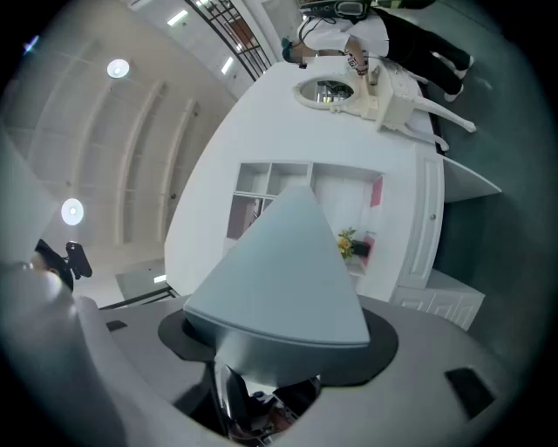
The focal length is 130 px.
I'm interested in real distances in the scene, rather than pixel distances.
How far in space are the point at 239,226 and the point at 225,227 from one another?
29.4 cm

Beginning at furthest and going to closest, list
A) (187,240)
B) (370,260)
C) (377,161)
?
1. (187,240)
2. (377,161)
3. (370,260)

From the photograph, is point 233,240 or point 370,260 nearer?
point 370,260

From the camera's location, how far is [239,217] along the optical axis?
51.78 inches

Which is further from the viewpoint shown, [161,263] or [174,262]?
[161,263]

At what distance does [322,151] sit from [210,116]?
5.872 meters

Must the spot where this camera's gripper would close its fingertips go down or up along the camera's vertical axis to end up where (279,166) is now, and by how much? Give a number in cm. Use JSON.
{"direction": "up", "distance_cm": 54.9}

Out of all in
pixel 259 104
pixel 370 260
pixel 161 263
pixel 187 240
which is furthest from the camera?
pixel 161 263

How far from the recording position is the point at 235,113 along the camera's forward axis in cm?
150.3

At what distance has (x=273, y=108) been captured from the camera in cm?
128.9

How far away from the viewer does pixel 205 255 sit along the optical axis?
1675 mm

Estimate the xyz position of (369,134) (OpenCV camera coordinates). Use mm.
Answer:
(859, -846, 945)

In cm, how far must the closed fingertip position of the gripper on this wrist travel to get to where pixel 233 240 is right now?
112.4

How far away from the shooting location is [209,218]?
5.322 feet

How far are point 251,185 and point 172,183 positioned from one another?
186.97 inches

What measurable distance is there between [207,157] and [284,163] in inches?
54.06

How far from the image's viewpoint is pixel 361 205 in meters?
1.011

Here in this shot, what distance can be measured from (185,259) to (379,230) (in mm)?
2516

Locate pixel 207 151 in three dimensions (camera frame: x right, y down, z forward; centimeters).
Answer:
(-104.7, -108.7, 168.6)

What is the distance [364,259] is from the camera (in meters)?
0.886

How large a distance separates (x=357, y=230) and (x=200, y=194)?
1.942m

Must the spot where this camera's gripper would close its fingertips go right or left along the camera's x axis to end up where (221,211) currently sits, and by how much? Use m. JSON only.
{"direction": "left", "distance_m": 0.672}

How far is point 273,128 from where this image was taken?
128.9 centimetres

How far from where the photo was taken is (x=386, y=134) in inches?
34.65

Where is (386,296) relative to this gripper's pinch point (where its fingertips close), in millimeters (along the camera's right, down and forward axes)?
(507, 276, 351)

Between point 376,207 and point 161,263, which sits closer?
point 376,207

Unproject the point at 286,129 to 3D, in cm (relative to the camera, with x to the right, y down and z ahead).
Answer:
(9.6, -101.4, 123.5)
